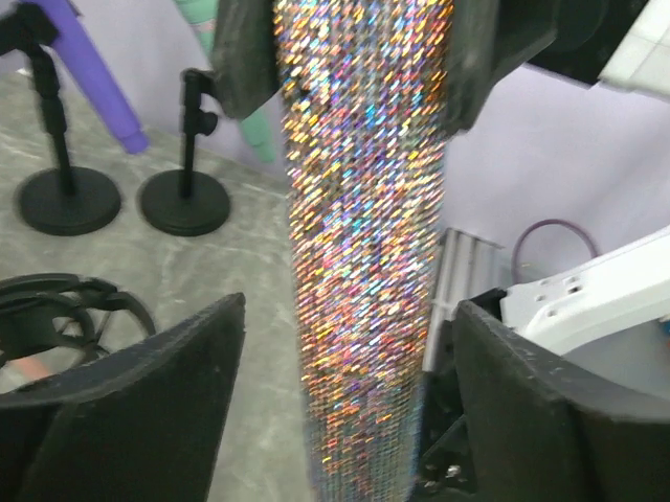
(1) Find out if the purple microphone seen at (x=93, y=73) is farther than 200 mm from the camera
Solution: yes
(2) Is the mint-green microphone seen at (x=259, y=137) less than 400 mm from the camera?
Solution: no
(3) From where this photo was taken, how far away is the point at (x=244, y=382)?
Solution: 466 mm
